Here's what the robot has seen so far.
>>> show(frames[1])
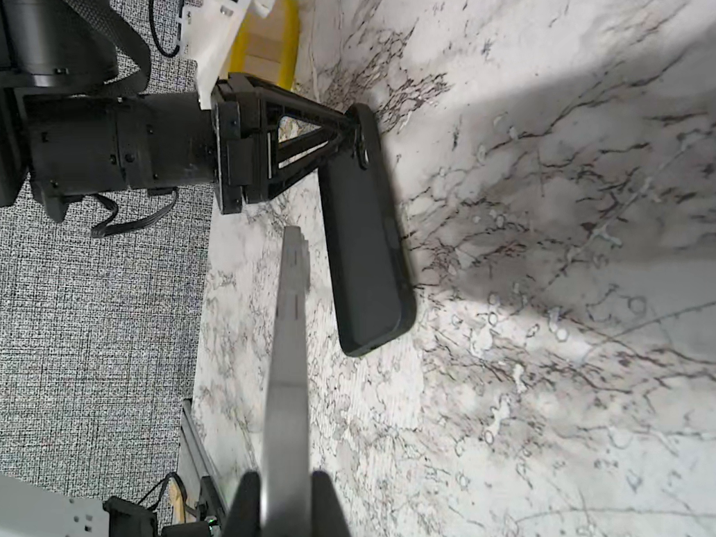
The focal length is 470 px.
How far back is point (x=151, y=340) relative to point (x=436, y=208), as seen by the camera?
20.2 inches
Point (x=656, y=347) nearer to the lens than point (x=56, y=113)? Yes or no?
Yes
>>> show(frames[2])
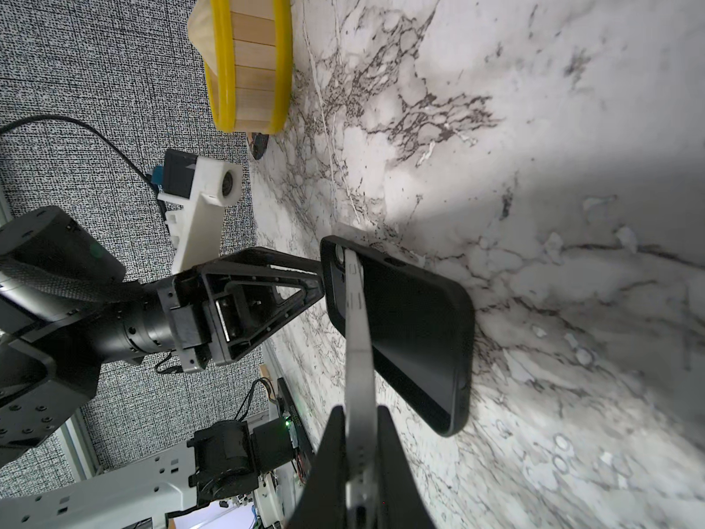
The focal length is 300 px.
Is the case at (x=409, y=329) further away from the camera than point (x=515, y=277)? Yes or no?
Yes
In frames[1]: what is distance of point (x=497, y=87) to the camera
8.8 inches
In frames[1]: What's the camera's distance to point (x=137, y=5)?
27.2 inches
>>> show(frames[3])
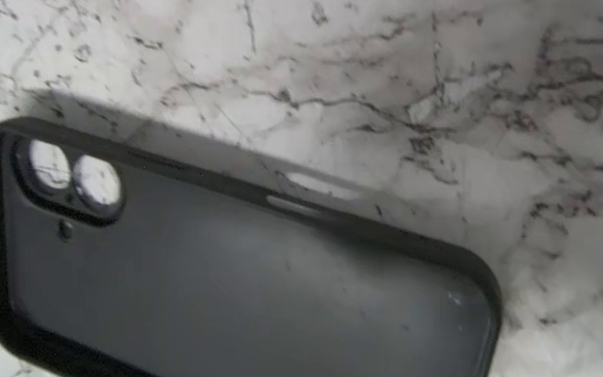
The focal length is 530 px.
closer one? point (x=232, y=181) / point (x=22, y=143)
Point (x=232, y=181)
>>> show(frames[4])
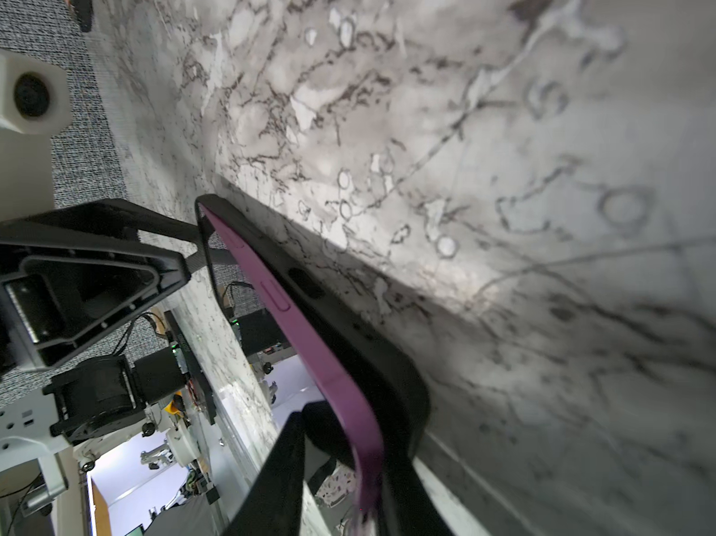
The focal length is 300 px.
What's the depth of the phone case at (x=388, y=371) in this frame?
3.1 inches
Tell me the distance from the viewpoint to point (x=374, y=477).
2.8 inches
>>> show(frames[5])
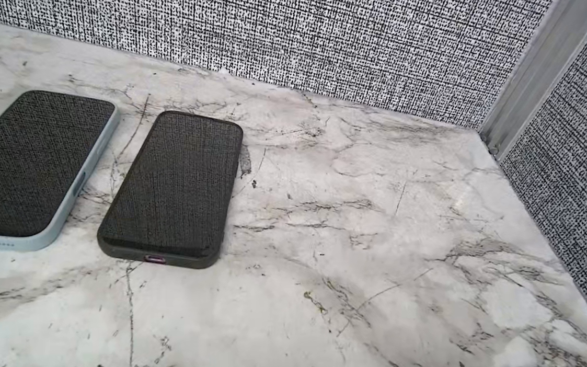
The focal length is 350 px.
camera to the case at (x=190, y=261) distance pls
8.7 inches
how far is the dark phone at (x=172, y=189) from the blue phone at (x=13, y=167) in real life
4.0 inches
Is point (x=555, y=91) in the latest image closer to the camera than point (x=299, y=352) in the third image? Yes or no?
No
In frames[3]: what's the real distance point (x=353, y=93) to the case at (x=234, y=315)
2.8 inches
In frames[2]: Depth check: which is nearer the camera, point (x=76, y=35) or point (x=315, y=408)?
Point (x=315, y=408)
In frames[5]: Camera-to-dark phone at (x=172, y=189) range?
10.1 inches
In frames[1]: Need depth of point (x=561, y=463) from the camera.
7.4 inches
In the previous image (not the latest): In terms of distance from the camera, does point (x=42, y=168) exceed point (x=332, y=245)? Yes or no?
Yes
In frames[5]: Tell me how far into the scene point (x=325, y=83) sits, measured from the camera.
18.1 inches
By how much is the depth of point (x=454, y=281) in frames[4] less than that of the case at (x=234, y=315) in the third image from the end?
3.5 inches
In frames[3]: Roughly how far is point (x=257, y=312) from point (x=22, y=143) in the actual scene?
3.4 inches
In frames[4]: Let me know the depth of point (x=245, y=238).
4.8 inches
